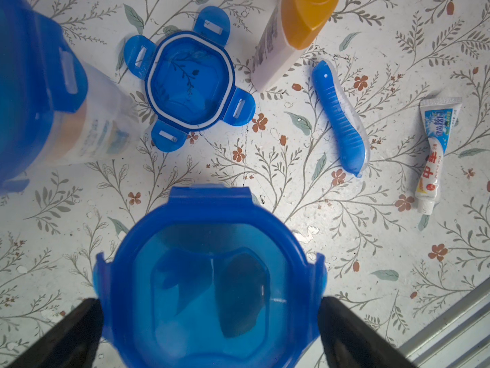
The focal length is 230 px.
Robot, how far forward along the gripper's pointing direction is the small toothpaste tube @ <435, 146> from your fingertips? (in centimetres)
14.4 centimetres from the fingertips.
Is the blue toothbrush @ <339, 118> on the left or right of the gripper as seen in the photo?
Right.
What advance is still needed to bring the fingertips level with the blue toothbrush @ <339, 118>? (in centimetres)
Still 15.5 centimetres.
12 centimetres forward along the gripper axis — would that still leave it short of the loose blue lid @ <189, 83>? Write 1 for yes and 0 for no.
1
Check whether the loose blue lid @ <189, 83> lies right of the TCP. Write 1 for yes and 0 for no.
0
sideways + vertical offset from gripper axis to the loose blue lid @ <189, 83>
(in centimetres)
It's 2.7 centimetres to the left and 6.6 centimetres up in the gripper's frame.
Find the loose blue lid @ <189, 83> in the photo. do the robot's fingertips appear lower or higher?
The robot's fingertips are lower in the photo.
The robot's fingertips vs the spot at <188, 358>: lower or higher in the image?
The robot's fingertips are higher in the image.
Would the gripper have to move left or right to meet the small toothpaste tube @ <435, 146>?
Should be right.
